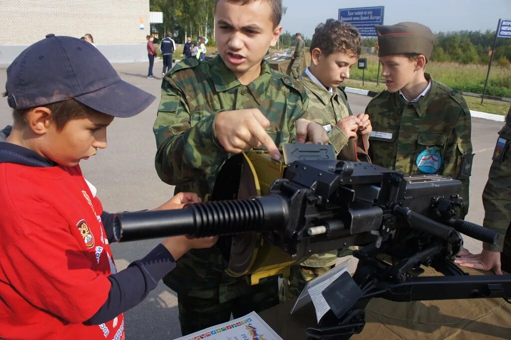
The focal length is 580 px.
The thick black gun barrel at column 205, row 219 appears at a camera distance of 93.2 centimetres.
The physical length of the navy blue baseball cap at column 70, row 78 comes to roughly 29.4 centimetres.
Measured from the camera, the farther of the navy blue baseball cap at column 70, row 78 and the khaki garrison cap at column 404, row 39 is the khaki garrison cap.
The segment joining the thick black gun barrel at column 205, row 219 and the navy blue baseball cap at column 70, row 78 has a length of 43.1 centimetres.
